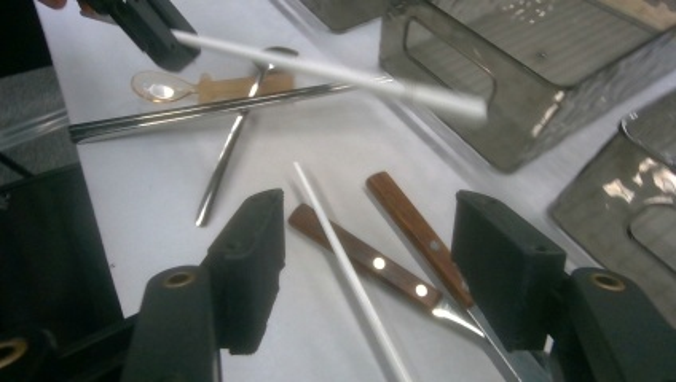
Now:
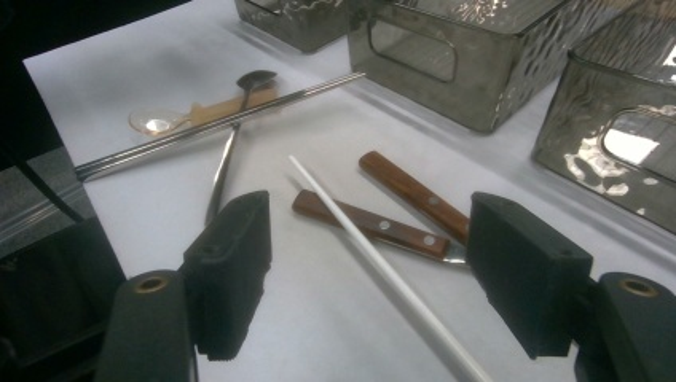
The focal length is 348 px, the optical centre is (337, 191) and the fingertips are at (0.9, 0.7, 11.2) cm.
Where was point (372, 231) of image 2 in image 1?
[365, 267]
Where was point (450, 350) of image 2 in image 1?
out of view
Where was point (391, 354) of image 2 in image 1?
out of view
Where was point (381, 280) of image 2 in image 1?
[362, 318]
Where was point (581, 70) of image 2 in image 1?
[628, 149]
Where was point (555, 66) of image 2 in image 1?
[600, 111]
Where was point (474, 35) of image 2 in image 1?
[519, 74]
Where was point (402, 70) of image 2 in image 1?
[432, 81]
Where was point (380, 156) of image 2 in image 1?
[389, 180]
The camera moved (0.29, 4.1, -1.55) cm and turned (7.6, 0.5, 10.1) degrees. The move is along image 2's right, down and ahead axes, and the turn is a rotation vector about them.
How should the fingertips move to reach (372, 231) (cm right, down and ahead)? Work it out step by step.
In image 1: (365, 267)
Lens distortion: small
Without the rotation = (365, 267) rotated by (-7.6, -0.5, -10.1) degrees = (380, 311)
Shift in y = 311 - 231 = 80 px
Pixels from centre = 311 - 191 = 120 px
Depth = (focal length · move down - pixels from centre · move ahead) / shift = (348 · 4.1 - 120 · (-1.55)) / 80 = (1426.8 - (-186)) / 80 = 1612.8 / 80 = 20.2 cm
Right of the camera = (x - centre x) · depth / focal length = (372 - 337) · 20.2 / 348 = 2.0 cm
Down from the camera = (y - centre y) · depth / focal length = (231 - 191) · 20.2 / 348 = 2.3 cm
Offset = (right, down, depth) - fingertips = (2.0, 2.3, 20.2) - (0.9, 0.7, 11.2) = (1.1, 1.6, 9.0) cm
Would closing now pinch that exact spot? no
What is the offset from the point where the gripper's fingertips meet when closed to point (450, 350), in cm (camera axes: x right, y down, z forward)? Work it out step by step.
In image 1: out of view, so can't triangulate
Estimated depth ≈ 16.5 cm
Right of the camera ≈ 5.4 cm
Down from the camera ≈ 7.7 cm
Offset = (right, down, depth) - fingertips = (5.4, 7.7, 16.5) - (0.9, 0.7, 11.2) = (4.5, 7.0, 5.3) cm
Would closing now pinch that exact spot? no
